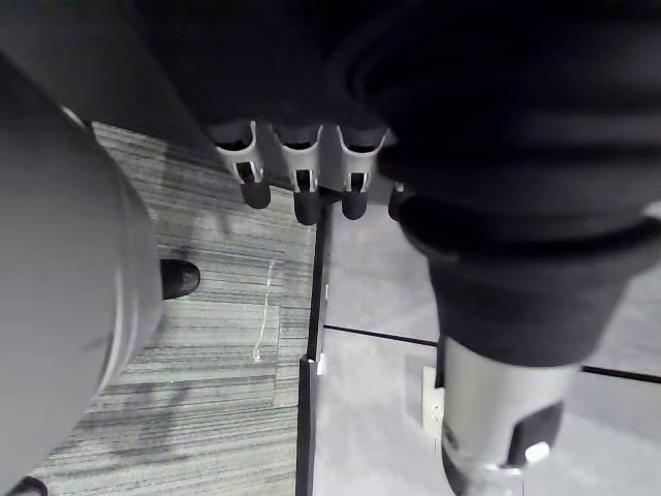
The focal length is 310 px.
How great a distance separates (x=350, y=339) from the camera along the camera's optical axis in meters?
0.64

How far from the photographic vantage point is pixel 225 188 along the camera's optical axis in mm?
619

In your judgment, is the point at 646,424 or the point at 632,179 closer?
the point at 632,179

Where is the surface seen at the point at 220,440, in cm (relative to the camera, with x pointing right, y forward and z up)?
(-22.3, 59.3, -33.9)

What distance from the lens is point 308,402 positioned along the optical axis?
2.216 ft

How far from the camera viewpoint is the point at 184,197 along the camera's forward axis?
0.58 m

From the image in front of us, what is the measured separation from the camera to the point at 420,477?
0.45 meters

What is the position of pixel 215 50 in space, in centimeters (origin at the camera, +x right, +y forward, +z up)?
(-2.8, 7.1, 4.7)

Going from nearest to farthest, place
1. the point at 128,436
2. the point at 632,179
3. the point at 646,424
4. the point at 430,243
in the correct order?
the point at 632,179
the point at 430,243
the point at 646,424
the point at 128,436

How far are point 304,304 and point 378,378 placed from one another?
23.0 centimetres

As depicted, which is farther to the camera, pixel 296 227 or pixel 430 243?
pixel 296 227

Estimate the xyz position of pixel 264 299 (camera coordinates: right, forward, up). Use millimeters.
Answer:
(-153, 648, -82)

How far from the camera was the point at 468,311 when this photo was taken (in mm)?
79

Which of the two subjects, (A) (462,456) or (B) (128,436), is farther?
(B) (128,436)

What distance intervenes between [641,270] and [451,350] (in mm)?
47

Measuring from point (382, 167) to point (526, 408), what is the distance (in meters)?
0.08

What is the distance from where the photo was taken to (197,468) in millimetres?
571

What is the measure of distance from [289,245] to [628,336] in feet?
1.81

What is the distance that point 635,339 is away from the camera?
10.44 inches

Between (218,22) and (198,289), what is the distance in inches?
22.87

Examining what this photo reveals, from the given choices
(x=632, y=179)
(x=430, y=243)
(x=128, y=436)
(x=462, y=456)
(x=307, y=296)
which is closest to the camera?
(x=632, y=179)

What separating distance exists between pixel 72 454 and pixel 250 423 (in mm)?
275

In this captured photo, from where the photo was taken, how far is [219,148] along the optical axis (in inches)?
4.89
